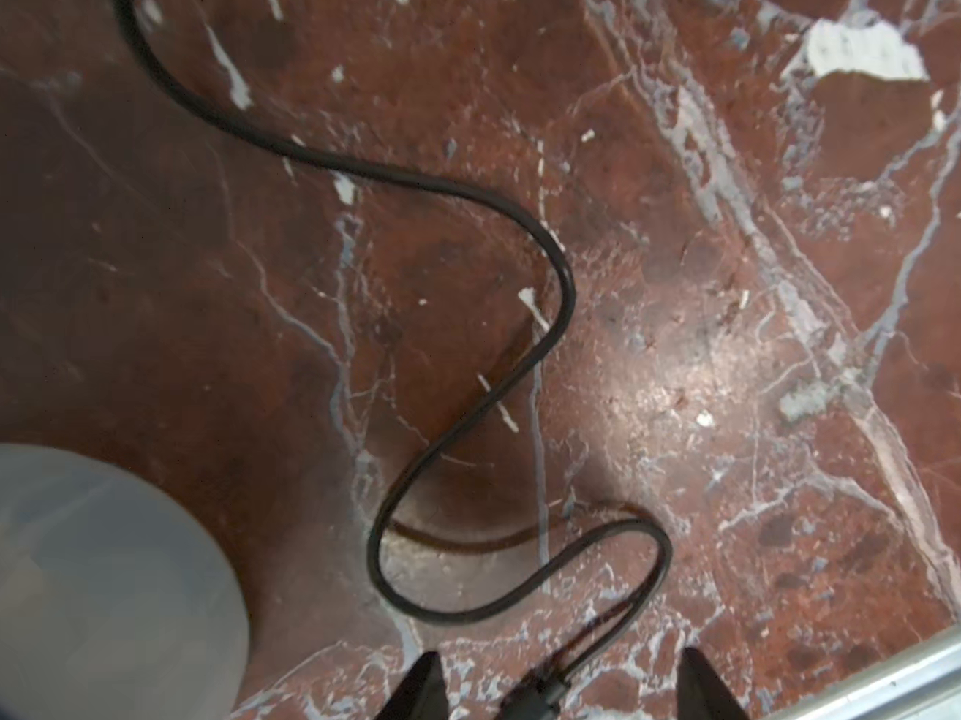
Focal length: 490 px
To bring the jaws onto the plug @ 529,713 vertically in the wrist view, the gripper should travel 1.6 inches down.
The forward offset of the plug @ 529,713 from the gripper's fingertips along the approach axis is 0.8 inches.
